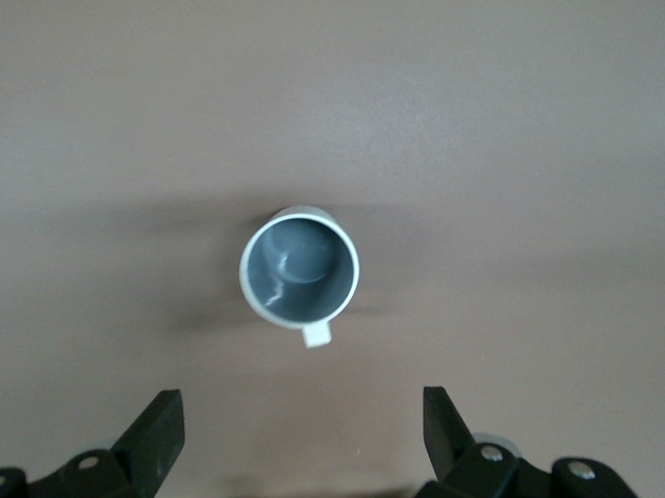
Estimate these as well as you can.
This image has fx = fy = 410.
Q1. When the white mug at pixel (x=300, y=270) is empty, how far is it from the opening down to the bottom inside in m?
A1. 0.091 m

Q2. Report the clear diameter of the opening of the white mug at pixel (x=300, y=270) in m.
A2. 0.079 m

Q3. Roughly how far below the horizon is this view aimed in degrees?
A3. 78 degrees

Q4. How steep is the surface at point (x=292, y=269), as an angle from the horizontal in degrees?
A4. 3 degrees

